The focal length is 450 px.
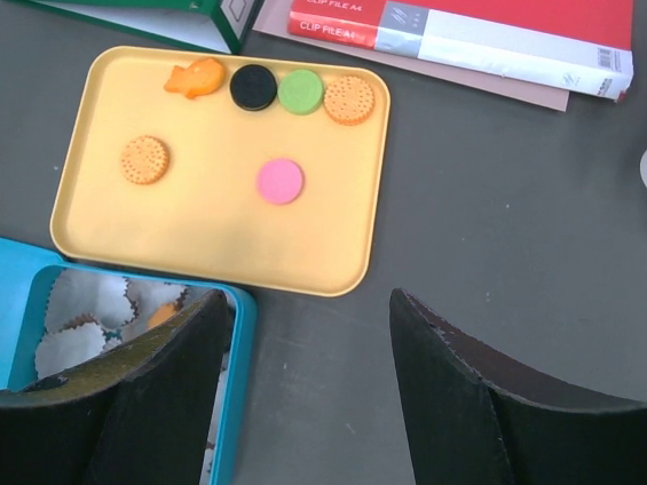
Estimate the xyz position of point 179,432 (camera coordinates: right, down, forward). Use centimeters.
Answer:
(-3.1, 4.1, 9.7)

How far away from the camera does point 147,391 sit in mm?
77

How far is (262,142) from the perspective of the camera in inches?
17.21

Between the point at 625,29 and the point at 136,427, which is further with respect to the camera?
the point at 625,29

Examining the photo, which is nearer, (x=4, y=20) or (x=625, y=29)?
(x=625, y=29)

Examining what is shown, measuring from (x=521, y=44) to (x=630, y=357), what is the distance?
0.293 m

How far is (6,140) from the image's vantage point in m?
0.462

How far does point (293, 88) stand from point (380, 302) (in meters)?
0.222

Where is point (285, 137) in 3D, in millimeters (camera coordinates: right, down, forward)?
(-37, -102, 436)

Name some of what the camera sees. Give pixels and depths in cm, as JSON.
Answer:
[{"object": "black cookie", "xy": [252, 87], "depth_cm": 43.7}]

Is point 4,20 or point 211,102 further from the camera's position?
point 4,20

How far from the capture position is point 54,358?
1.306 ft

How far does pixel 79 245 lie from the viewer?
434 millimetres

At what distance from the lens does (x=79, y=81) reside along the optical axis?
46.6 cm

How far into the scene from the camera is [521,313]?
395mm

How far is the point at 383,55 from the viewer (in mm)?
435

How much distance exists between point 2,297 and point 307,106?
35.2 centimetres

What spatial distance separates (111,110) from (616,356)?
0.529m
